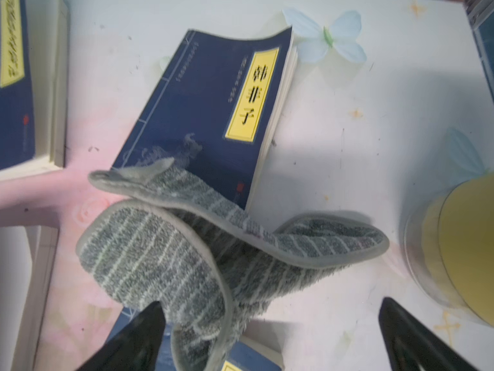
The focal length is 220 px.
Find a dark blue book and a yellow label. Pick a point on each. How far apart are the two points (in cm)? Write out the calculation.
Dark blue book: at (208, 121), depth ≈ 21.5 cm
Yellow label: at (251, 102), depth ≈ 21.3 cm
Offset in the image plane ≈ 4.6 cm
Depth offset = 21.5 - 21.3 = 0.2 cm
Straight-line distance = √(offset in the image plane² + depth offset²) = √(4.6² + 0.2²) = 4.6 cm
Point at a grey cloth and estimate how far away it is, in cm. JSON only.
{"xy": [173, 246], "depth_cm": 12.5}
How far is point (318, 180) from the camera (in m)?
0.219
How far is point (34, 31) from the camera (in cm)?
21.2
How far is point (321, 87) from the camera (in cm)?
25.3
